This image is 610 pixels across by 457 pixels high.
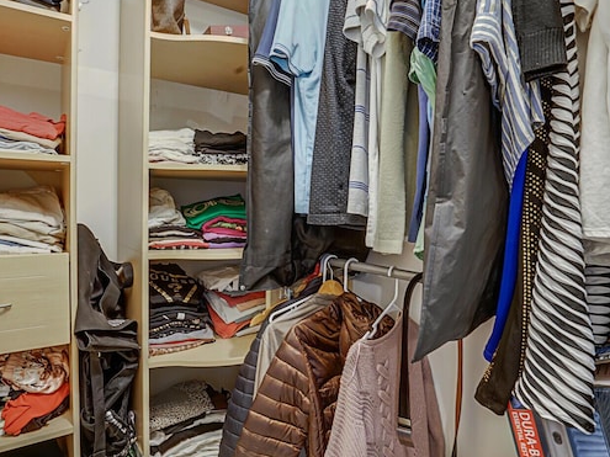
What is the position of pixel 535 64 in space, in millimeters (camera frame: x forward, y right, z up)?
(598, 304, 218)

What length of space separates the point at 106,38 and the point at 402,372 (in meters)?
1.38

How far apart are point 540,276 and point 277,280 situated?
0.70m

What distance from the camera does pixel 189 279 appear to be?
150 centimetres

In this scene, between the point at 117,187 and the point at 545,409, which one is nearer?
the point at 545,409

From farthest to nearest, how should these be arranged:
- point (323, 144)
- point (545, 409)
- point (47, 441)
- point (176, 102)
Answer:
point (176, 102) > point (47, 441) > point (323, 144) > point (545, 409)

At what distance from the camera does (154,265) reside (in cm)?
149

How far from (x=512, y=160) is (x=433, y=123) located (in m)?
0.13

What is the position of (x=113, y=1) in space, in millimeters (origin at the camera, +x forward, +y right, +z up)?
(1444, -654, 776)

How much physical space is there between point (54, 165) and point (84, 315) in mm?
403

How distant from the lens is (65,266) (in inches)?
42.6

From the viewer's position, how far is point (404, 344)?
0.97 meters

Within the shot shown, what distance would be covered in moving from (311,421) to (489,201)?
0.56 metres

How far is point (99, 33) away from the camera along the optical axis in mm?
1420

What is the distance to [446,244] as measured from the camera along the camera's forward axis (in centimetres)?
65

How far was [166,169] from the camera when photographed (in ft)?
4.02

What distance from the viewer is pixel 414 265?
1.16 meters

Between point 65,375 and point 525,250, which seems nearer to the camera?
point 525,250

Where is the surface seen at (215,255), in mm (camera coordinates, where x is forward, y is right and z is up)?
(1300, -270, -80)

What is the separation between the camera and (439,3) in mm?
698

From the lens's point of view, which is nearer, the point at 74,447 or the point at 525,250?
the point at 525,250

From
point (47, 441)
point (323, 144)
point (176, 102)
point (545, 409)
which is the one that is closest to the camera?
point (545, 409)

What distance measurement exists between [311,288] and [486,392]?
539mm
